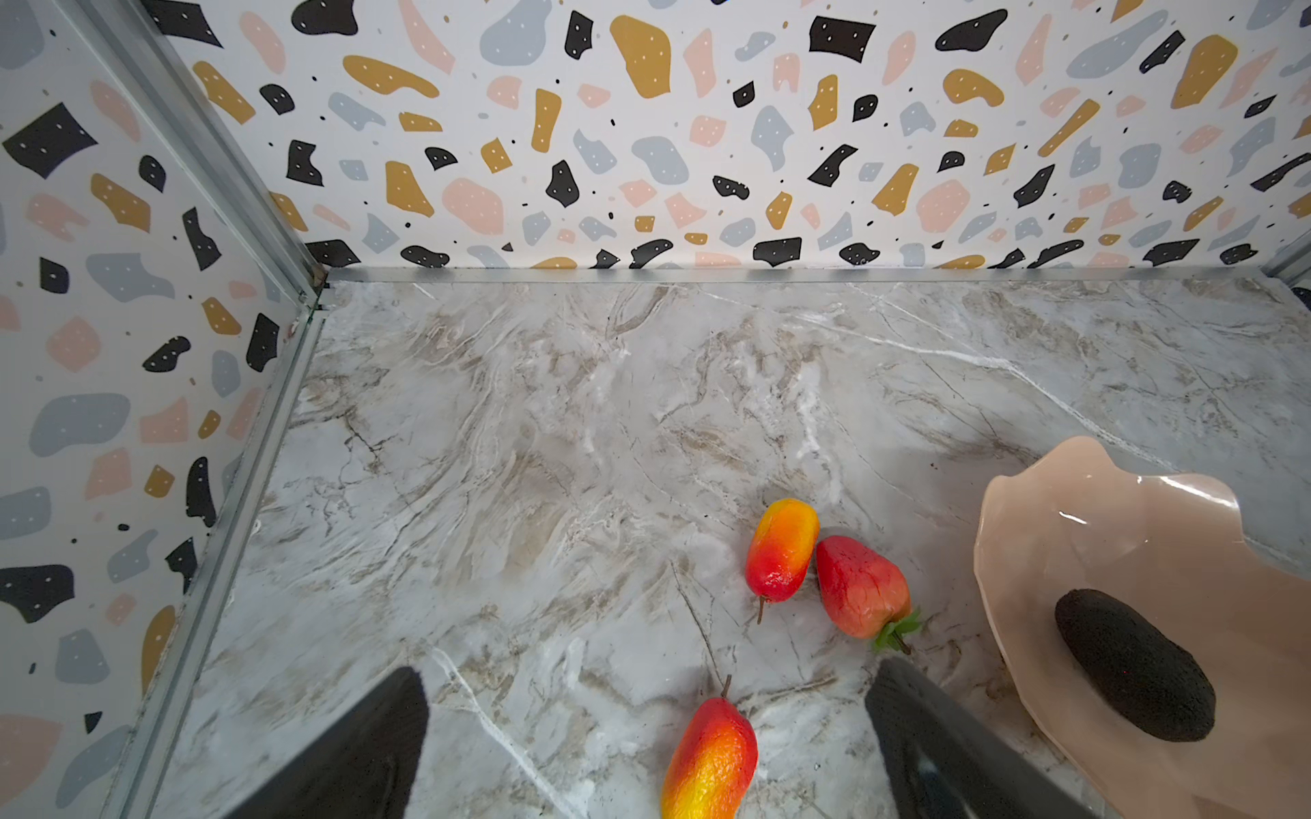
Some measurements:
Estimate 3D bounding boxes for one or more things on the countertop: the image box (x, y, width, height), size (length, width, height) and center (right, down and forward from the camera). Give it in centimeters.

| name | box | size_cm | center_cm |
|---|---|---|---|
| red yellow mango | [746, 499, 74, 111] | [7.1, 4.2, 4.1] | [9.2, 10.3, 34.8] |

